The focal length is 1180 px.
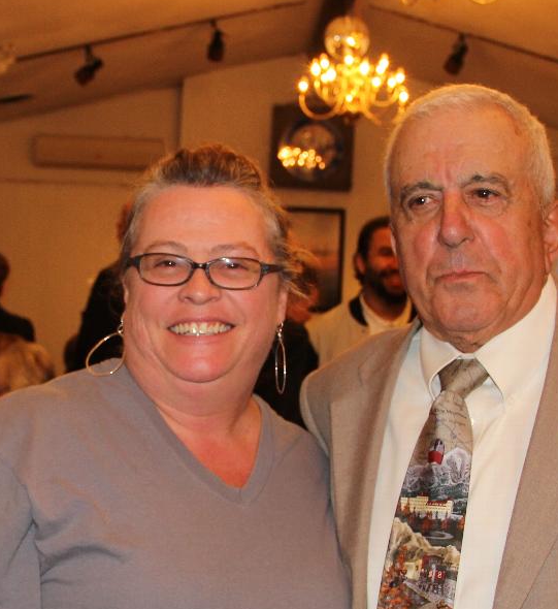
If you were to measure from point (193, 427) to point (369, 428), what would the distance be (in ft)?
0.95

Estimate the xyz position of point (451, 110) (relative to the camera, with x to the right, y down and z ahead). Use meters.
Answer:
(0.26, -0.29, 1.80)

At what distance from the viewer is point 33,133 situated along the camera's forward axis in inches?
482

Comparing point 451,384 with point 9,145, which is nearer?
point 451,384

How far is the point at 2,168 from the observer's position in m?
12.3

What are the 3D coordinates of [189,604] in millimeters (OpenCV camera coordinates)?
(-119, 397, 1558)

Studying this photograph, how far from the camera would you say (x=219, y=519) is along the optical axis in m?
1.66

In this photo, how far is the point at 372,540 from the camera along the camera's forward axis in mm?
1755

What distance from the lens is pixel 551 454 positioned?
1.61 metres

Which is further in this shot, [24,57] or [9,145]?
[9,145]

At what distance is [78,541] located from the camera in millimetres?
1549

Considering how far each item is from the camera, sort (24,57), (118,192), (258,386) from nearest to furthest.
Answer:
1. (258,386)
2. (24,57)
3. (118,192)

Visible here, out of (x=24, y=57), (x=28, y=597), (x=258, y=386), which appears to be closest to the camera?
(x=28, y=597)

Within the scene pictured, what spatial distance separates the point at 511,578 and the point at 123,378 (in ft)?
2.10

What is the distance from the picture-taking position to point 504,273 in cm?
177

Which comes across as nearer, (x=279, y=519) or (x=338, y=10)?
(x=279, y=519)

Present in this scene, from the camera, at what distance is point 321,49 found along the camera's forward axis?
1122 centimetres

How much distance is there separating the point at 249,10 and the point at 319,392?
7.91 m

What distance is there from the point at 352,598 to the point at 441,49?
889 cm

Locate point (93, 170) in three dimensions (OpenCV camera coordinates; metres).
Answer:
(-1.87, -1.34, 12.27)

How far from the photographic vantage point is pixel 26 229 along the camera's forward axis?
12.2 m

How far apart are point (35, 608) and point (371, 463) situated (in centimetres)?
55

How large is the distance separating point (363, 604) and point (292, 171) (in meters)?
10.3
